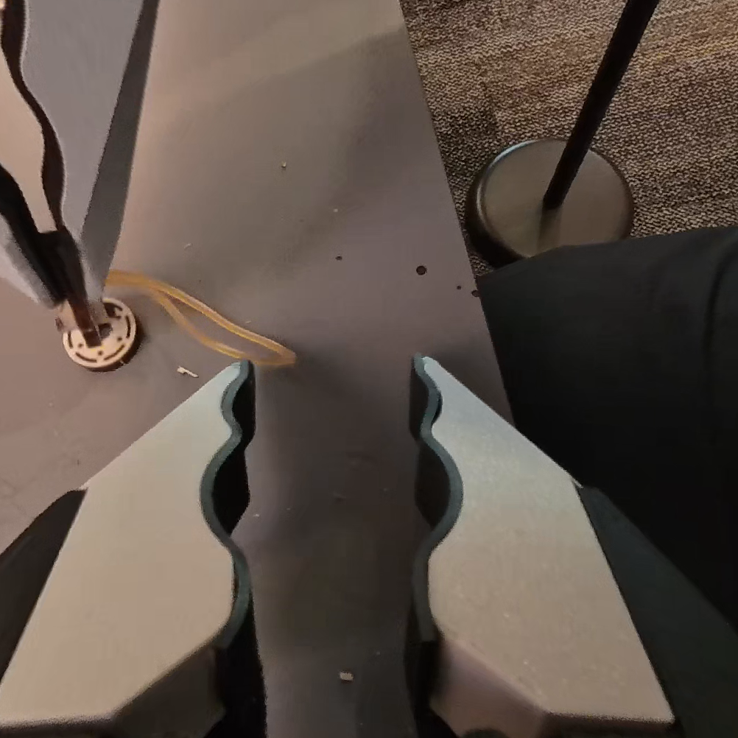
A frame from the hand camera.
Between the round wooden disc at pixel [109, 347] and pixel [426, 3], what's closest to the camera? round wooden disc at pixel [109, 347]
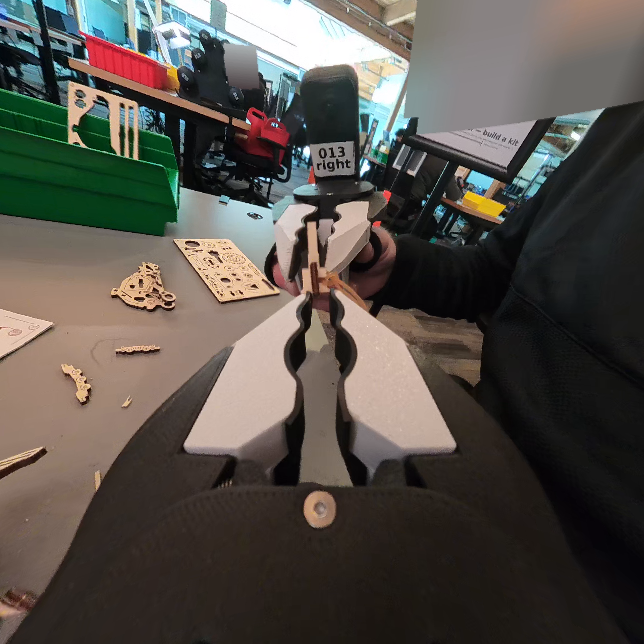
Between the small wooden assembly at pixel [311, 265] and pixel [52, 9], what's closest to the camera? small wooden assembly at pixel [311, 265]
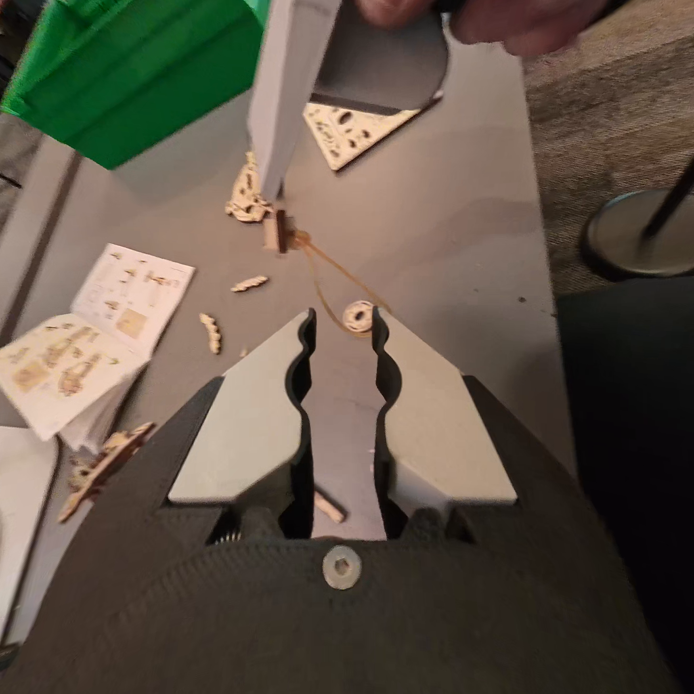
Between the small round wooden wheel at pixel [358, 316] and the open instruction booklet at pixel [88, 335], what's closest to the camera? small round wooden wheel
